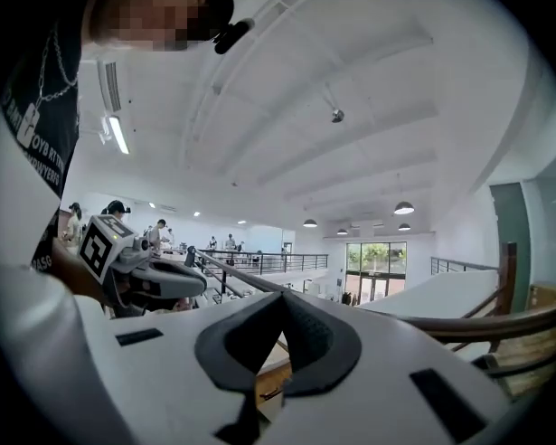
The camera sees the spot at pixel x=353, y=144 at a depth of 9.4 ft.
Measured from the camera, the farther of the spot at pixel x=278, y=148 and the spot at pixel x=251, y=181 is the spot at pixel x=251, y=181.
Of the spot at pixel x=304, y=173 and the spot at pixel x=286, y=195, the one in front from the camera's view is the spot at pixel x=304, y=173.
